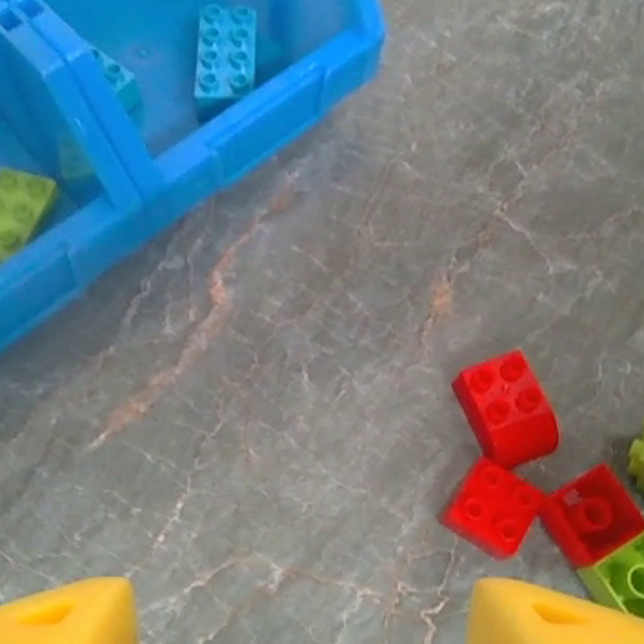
The true width of the glossy red lego seen at x=508, y=412 is 4cm.
Measured from the camera, the glossy red lego seen at x=508, y=412 is 32cm away.
